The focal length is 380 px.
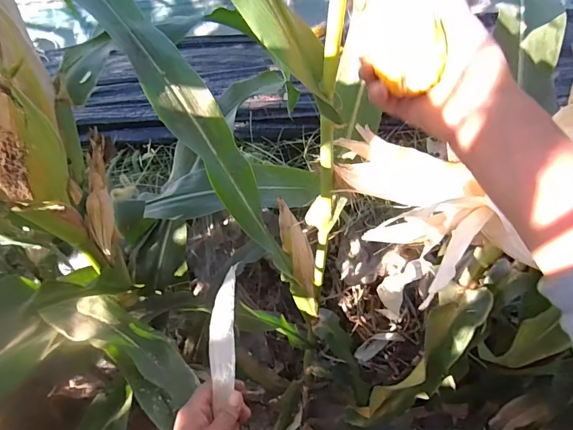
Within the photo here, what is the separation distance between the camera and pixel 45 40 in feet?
6.72

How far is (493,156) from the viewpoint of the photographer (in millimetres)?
273

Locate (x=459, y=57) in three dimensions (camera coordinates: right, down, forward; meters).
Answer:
(0.123, -0.111, 0.266)

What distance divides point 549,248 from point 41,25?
2.52 metres

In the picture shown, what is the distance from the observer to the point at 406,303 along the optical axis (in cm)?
113.6

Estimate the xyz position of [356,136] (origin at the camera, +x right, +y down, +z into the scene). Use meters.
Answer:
(0.089, -0.099, 0.476)

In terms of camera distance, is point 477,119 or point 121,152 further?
point 121,152

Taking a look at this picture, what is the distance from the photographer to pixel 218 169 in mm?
537

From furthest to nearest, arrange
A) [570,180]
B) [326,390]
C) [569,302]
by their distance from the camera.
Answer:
[326,390]
[569,302]
[570,180]

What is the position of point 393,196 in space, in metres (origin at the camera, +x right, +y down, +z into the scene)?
(0.127, -0.022, 0.448)

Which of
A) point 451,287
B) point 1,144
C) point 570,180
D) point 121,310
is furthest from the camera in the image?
point 451,287

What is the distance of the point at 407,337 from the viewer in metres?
1.16

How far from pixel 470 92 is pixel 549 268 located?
5.82 inches

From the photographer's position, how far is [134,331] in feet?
1.69

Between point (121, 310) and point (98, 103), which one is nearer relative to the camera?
point (121, 310)

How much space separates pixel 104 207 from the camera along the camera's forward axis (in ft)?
1.42

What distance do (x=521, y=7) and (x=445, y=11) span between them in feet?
1.31

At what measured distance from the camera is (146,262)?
67.5cm

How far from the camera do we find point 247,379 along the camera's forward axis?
1.13 m

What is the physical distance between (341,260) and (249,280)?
310 millimetres

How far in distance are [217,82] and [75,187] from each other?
35.28 inches

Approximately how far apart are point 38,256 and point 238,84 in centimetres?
49.8

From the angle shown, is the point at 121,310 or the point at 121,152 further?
the point at 121,152
